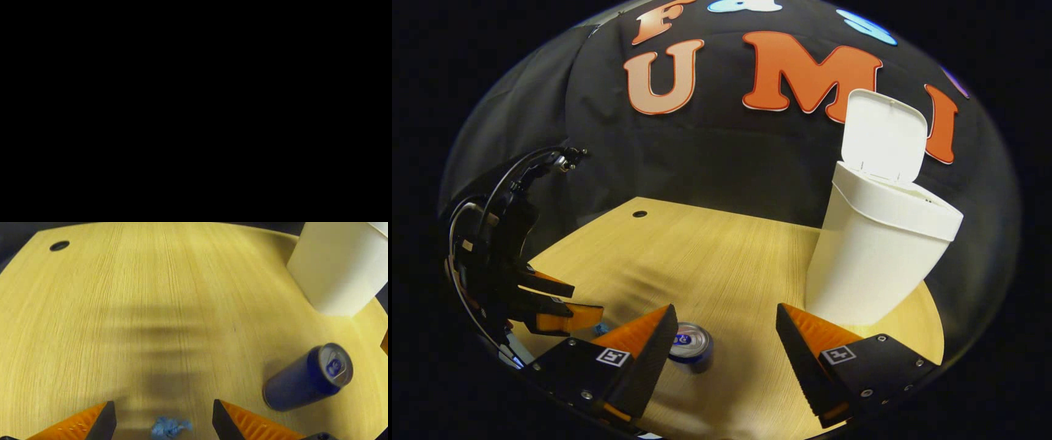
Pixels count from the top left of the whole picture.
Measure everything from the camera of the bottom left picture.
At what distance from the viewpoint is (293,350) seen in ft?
0.823

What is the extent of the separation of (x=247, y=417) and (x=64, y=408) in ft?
0.562

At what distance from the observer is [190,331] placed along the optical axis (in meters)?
0.240

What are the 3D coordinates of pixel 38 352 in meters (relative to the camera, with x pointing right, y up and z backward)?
(-0.183, -0.032, -0.182)

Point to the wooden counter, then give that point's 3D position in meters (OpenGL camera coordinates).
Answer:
[113, 306], at (-0.105, 0.037, -0.241)

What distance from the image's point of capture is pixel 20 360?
169 mm

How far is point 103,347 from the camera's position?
8.11 inches

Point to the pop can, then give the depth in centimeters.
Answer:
[307, 377], 14.4 centimeters

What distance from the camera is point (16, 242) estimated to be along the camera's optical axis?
1.057 ft

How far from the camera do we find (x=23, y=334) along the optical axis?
0.616 feet

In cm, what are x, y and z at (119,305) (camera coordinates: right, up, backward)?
(-9.7, 3.9, -24.4)

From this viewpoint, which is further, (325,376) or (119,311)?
(119,311)

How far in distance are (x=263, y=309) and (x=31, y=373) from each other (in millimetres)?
322

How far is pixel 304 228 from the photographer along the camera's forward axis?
0.284 metres

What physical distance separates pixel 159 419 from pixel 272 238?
0.549 meters

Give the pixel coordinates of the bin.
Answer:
(344, 256)

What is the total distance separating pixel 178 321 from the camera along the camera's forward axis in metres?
0.245

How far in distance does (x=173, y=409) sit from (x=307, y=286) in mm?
333

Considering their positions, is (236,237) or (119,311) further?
(236,237)

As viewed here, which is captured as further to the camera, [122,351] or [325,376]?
[122,351]

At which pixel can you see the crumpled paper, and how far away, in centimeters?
(168, 428), 16.9 centimeters
